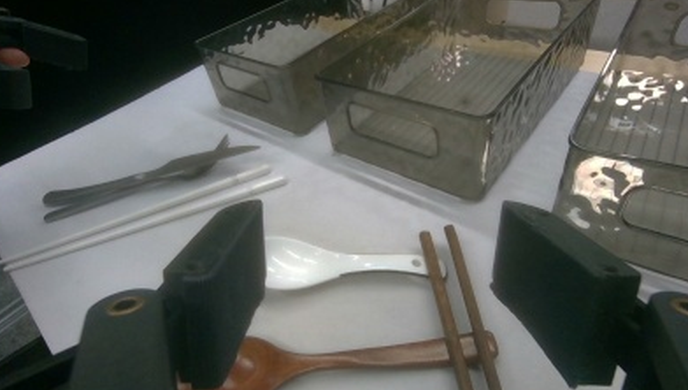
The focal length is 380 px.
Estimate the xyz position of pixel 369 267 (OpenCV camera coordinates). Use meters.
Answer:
(0.017, 0.047, 0.247)

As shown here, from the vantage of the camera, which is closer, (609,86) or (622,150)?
(622,150)

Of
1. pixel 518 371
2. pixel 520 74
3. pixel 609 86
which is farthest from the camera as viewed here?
pixel 520 74

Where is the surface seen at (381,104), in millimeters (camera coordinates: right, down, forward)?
(28, -67, 283)

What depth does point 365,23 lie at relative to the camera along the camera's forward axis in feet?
1.339

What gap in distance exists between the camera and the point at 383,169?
33.6cm

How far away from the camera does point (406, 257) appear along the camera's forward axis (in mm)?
249

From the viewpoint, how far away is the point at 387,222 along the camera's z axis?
291 mm

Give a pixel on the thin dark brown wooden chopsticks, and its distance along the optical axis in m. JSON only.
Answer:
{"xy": [474, 317], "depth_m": 0.213}

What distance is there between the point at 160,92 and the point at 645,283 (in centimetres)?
56.7

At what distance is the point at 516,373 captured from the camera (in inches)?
7.82

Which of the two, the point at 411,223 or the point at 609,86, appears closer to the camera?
the point at 411,223

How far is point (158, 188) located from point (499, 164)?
31.0 cm

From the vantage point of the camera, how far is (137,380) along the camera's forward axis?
0.158 feet

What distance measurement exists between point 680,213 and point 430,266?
0.138m

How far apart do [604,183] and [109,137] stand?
497 millimetres

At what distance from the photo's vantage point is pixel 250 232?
0.285 feet

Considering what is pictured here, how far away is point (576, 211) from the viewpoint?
0.753 ft
